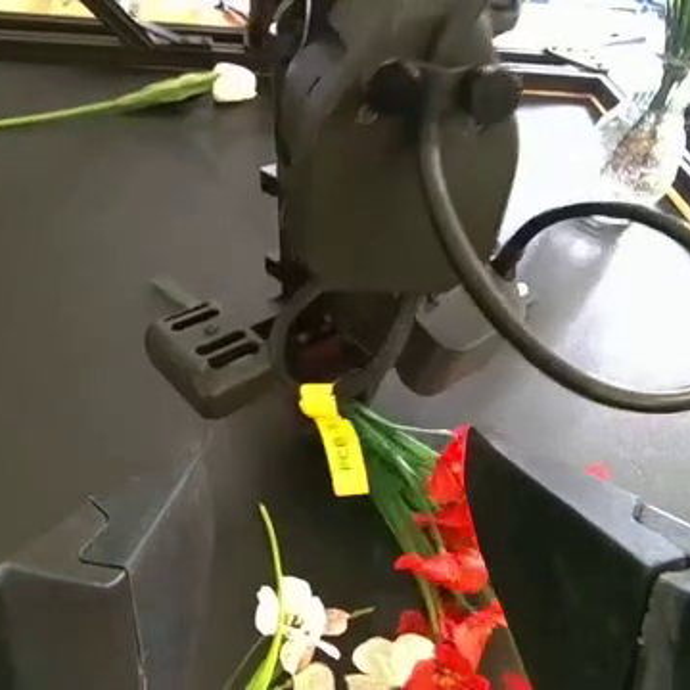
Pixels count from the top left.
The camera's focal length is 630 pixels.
Question: sideways + vertical offset from gripper axis to the red flower @ column 457, row 572
Give it in inches. Digits only. Use signs: + is right and up.
Answer: 2.1, -5.2

Question: To point my fingers straight at the white flower @ column 384, row 660, up or down in my image?
Answer: down

Question: I need to line up with the white flower @ column 384, row 660. How far sideways (inches)? Digits only. Count right as positive.
Answer: 0.8

Question: fingertips to the red flower @ column 457, row 572, forward component along the approach axis only (inches)? Digits only.
Answer: 4.9

Question: How far back from the lens is the white flower @ column 384, row 660 (inches)? Digits only.
Answer: 10.2

